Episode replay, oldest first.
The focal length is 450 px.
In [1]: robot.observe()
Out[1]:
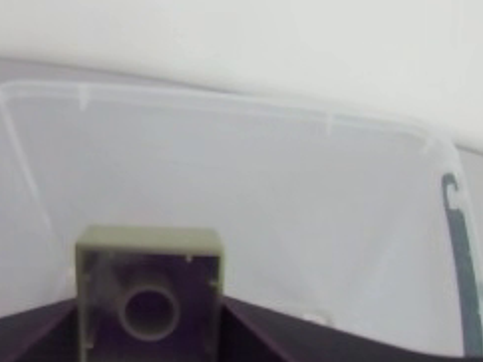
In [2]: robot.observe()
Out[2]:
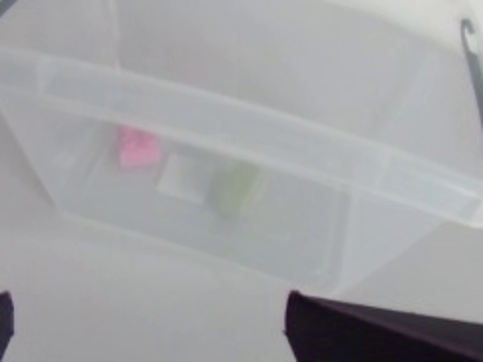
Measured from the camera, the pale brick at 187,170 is 14 inches away.
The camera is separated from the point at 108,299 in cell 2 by 12 inches.
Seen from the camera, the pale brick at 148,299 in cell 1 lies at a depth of 4 inches.
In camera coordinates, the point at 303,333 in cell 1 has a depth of 3 inches.
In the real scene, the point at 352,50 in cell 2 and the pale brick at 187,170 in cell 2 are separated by 6 inches, point to point.
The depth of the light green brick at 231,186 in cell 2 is 14 inches.
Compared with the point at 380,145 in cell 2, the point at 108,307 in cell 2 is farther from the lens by 5 inches.
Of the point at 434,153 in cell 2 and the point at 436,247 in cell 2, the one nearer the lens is the point at 434,153 in cell 2.
